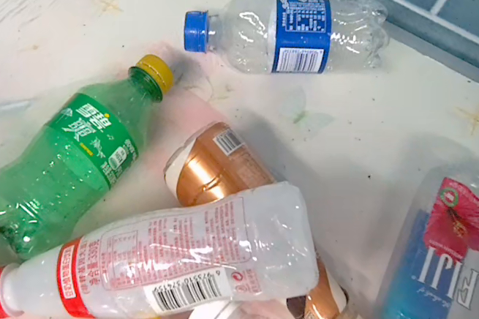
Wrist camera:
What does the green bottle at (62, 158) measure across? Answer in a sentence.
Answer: That'd be about 58 mm.
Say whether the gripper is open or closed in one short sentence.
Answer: The gripper's fingers can't be clearly seen in the photo, so it isn't possible to tell.
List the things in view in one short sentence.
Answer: There are four plastic bottles and a bronze-coloured can on a white surface.
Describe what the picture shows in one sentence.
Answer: Several plastic drink bottles and a bronze-coloured can lie scattered on a stained white surface, with a clear bottle with a red and white label resting across the can.
